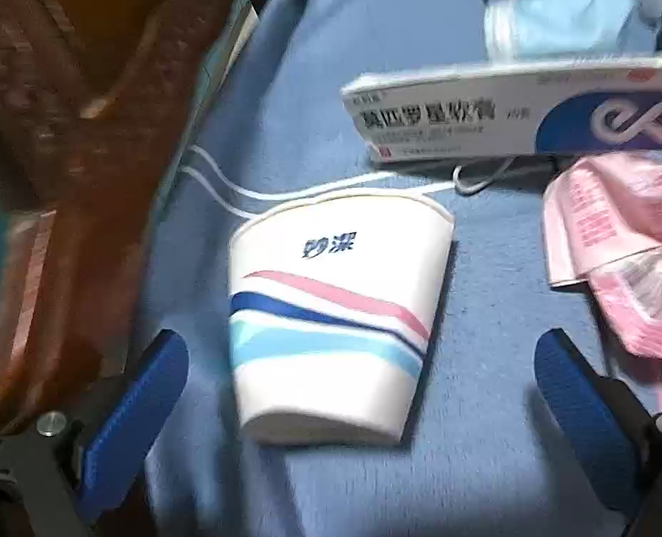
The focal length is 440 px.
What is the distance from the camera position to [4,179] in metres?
0.105

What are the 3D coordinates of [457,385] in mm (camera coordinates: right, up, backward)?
(46, -44, -153)

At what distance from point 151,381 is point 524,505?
12.4 centimetres

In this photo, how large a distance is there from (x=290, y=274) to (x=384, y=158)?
0.082 meters

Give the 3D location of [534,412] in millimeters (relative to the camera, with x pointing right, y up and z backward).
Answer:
(71, -54, -139)

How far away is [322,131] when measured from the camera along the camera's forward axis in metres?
0.234

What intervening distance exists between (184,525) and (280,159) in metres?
0.183

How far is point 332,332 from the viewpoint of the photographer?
13.3 centimetres

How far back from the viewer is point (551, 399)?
0.333 feet

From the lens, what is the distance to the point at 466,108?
0.510 feet

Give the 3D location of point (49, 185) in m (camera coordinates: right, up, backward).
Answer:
(-0.085, 0.022, -0.110)

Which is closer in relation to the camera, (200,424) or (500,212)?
(200,424)

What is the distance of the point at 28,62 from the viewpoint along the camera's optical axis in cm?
10.2

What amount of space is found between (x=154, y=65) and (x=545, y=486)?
219 millimetres

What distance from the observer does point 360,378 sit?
12.1 centimetres

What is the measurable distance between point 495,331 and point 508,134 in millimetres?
77

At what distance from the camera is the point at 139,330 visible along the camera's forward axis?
141 millimetres

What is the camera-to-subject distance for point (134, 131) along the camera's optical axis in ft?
0.475

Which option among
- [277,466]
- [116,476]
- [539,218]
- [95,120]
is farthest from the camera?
[539,218]

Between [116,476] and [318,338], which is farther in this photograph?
[318,338]

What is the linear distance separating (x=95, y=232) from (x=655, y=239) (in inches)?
7.57

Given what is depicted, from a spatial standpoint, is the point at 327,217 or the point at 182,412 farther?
the point at 327,217

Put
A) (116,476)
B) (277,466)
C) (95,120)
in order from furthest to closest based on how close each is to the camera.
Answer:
(277,466)
(95,120)
(116,476)
